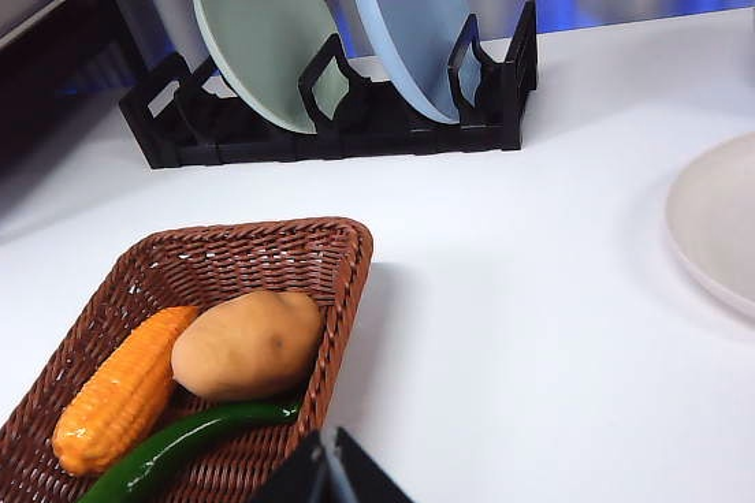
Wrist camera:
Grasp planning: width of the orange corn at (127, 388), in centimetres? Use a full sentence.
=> The span of the orange corn at (127, 388) from edge to edge is 4.8 centimetres.
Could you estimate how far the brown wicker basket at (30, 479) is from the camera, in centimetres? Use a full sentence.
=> Looking through the camera, the brown wicker basket at (30, 479) is about 36.2 centimetres away.
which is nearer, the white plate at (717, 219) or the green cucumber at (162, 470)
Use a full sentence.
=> Looking at the white plate at (717, 219) and the green cucumber at (162, 470), what sits nearer the lens is the green cucumber.
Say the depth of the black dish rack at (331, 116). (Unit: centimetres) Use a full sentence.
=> The range from the camera to the black dish rack at (331, 116) is 62.7 centimetres.
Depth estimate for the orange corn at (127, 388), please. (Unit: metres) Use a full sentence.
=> The orange corn at (127, 388) is at a depth of 0.367 metres.
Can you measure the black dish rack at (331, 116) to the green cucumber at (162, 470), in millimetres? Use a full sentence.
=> The straight-line distance between the black dish rack at (331, 116) and the green cucumber at (162, 470) is 418 millimetres.
